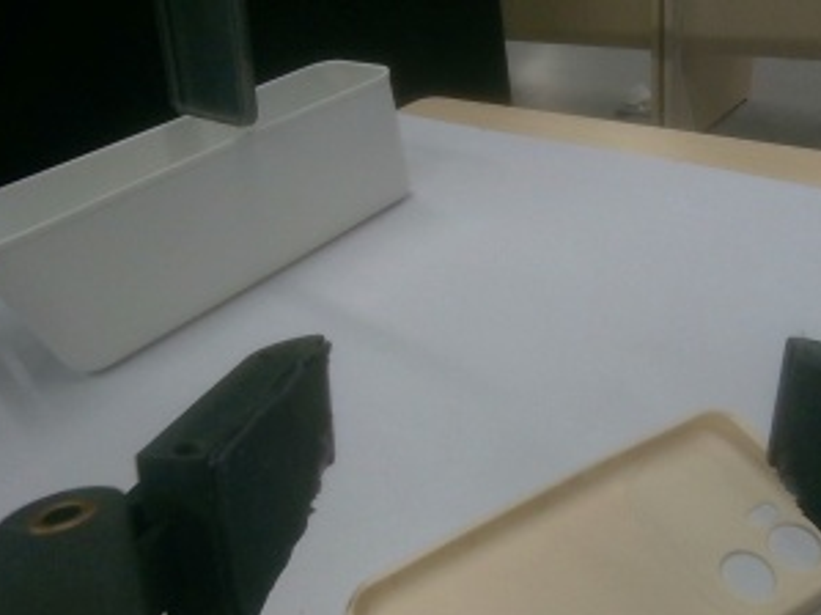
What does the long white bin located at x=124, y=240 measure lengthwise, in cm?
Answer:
25.9 cm
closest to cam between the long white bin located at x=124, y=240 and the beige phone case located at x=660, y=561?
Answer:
The beige phone case
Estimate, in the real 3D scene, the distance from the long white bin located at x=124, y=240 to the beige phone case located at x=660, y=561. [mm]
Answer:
323 mm
